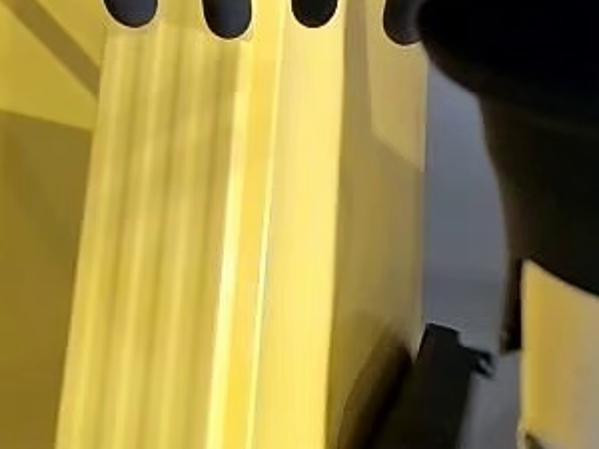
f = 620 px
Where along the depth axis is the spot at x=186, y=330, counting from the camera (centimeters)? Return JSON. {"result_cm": 13.7}
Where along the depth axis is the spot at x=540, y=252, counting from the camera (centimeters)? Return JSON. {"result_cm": 6.5}
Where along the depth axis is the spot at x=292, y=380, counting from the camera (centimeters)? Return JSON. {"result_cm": 18.9}
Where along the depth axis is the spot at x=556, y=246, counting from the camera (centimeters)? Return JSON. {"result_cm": 6.4}
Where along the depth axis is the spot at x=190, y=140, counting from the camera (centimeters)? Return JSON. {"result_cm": 13.9}
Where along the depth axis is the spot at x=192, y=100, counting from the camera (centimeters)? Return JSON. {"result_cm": 13.9}
